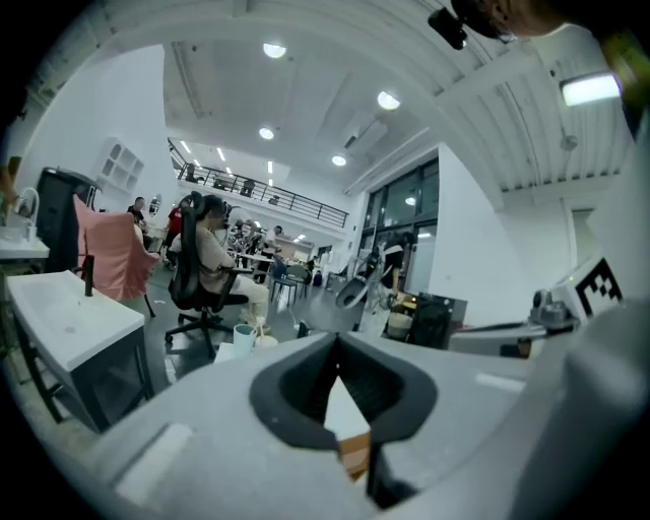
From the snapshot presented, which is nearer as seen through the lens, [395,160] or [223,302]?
[223,302]

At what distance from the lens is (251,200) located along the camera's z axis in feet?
17.128

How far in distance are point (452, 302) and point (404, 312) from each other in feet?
4.061

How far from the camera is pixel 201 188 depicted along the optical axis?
14.668 feet

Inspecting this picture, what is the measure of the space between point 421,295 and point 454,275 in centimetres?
87.7

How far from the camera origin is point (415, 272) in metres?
3.445

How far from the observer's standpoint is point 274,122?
4.233 metres

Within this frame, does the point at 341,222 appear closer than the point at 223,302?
No

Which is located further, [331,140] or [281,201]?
[281,201]

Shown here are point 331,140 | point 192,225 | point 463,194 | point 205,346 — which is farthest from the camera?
point 331,140

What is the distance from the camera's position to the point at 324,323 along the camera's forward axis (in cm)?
226.5

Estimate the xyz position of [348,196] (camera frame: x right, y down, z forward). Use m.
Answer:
(0.724, -2.859, 6.962)

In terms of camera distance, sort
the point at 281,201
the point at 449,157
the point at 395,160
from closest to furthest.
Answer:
the point at 449,157
the point at 395,160
the point at 281,201

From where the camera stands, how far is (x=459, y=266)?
2219 millimetres

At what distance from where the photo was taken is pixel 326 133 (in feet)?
14.840

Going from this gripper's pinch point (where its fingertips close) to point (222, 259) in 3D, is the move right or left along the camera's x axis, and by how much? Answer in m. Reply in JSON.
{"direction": "left", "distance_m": 0.780}

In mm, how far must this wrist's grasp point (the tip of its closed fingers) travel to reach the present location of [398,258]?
1709

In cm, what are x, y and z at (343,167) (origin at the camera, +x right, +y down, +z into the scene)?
(42.2, -372.5, 582.2)

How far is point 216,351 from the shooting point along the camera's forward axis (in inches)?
36.36

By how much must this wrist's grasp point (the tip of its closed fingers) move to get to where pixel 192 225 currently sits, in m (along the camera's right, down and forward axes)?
(-0.947, -0.259, 0.690)

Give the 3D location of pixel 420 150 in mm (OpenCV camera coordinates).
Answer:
(2405, -2927, 3393)

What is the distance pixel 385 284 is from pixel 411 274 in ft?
7.479

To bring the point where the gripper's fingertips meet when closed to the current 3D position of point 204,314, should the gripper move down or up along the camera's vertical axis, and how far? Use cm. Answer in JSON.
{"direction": "down", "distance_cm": 43.5}

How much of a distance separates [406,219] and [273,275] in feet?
11.764

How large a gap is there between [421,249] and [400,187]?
2.394 m

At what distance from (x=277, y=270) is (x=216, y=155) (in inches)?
297.85

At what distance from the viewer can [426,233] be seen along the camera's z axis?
11.255ft
